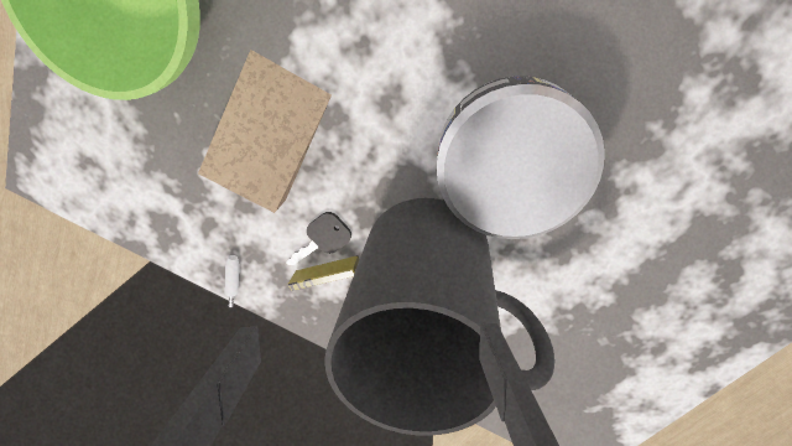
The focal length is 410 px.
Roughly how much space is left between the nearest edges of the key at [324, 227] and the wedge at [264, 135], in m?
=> 0.022
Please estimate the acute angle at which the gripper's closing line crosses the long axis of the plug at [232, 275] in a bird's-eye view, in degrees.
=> 77
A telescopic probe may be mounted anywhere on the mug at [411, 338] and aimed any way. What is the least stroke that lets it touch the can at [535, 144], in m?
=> 0.004
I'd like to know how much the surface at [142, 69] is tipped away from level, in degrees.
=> 50
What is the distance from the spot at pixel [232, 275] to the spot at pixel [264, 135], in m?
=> 0.113
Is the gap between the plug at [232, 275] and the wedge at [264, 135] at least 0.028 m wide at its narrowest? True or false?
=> True.
